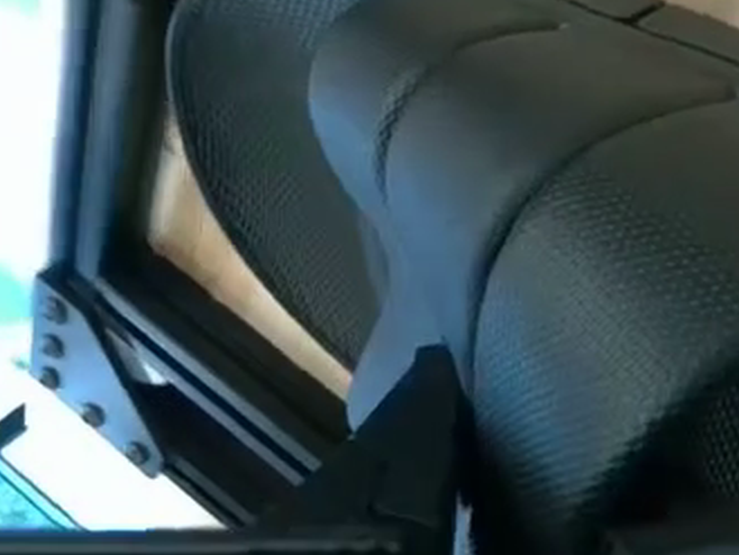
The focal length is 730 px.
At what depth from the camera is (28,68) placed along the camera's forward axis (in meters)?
0.198

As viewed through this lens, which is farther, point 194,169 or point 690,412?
point 194,169

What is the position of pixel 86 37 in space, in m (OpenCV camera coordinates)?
(-0.067, -0.058, 0.177)

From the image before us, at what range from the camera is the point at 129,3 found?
0.161 metres

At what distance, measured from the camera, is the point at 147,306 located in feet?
0.712

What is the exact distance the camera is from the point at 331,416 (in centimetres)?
21.4

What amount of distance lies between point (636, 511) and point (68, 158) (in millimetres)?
187

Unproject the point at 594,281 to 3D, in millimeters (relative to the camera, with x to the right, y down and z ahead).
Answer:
(24, 0, 75)

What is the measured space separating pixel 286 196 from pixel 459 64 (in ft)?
0.224

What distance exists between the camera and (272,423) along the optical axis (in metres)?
0.210

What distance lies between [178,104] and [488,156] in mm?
98

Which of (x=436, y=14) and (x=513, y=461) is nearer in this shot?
(x=513, y=461)

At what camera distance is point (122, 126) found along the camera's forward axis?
188mm

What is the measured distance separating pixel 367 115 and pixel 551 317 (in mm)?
48

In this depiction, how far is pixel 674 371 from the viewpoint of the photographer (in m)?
0.065

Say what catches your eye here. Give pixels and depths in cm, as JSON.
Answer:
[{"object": "wide strap", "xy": [641, 234], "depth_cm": 7.4}]

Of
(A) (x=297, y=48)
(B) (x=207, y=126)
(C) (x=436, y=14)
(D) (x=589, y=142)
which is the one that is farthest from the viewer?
(B) (x=207, y=126)

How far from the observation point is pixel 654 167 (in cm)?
8.0
